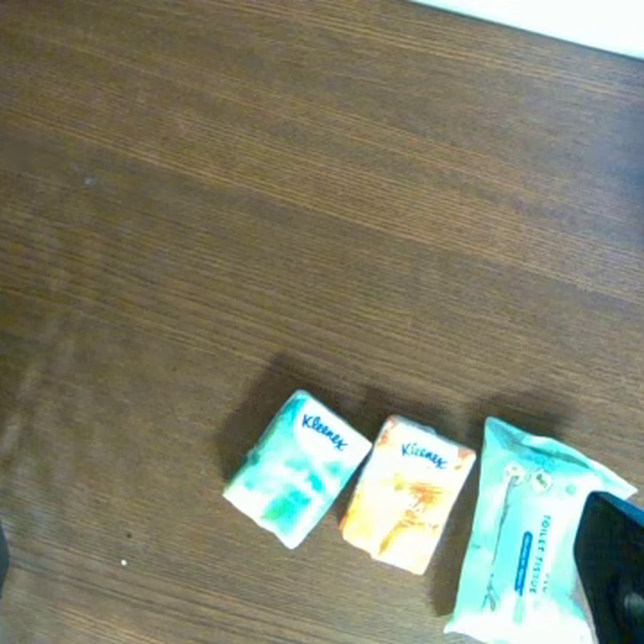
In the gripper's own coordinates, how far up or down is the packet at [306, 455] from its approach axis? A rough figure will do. down 5in
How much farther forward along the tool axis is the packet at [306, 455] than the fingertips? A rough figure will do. 8in
